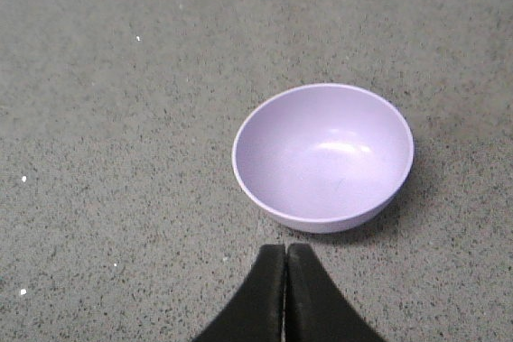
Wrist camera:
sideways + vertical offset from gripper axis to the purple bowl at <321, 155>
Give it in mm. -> right 34 mm; down 58 mm
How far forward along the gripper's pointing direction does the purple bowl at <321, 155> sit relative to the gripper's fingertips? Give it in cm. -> 25.7 cm
